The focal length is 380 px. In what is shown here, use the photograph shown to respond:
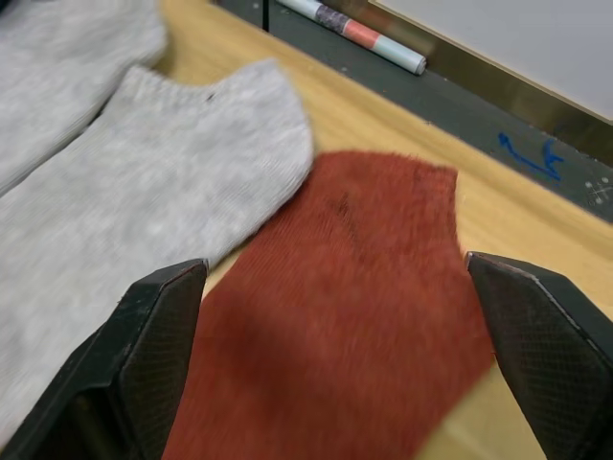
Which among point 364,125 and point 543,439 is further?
point 364,125

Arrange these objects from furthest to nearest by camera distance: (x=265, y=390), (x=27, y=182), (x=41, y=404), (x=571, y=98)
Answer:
(x=571, y=98) > (x=27, y=182) > (x=265, y=390) > (x=41, y=404)

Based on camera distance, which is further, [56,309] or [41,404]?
[56,309]

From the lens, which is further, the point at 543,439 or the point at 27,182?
the point at 27,182

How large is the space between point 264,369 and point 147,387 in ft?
0.16

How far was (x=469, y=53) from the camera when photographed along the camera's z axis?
888mm

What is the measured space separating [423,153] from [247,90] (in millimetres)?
78

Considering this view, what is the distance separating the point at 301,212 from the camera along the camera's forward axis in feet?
0.46

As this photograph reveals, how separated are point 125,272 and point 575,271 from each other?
0.16 metres

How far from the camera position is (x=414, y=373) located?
0.11 meters

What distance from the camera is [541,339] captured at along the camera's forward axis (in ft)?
0.23

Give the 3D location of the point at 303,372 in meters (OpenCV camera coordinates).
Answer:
(-0.001, 0.042, 0.109)

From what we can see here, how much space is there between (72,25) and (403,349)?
0.20 meters

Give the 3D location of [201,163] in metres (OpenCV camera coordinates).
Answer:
(-0.040, -0.025, 0.144)

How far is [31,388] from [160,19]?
157 millimetres

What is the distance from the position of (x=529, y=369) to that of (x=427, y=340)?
0.04 meters

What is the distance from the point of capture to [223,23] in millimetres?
188

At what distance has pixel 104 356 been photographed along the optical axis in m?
0.06

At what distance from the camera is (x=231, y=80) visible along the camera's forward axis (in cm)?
16.1

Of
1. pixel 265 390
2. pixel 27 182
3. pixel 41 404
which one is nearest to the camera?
pixel 41 404

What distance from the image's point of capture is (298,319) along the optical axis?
11.7 cm

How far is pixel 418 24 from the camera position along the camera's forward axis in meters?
0.92

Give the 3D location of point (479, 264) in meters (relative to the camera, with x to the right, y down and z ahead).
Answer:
(0.045, 0.009, 0.097)
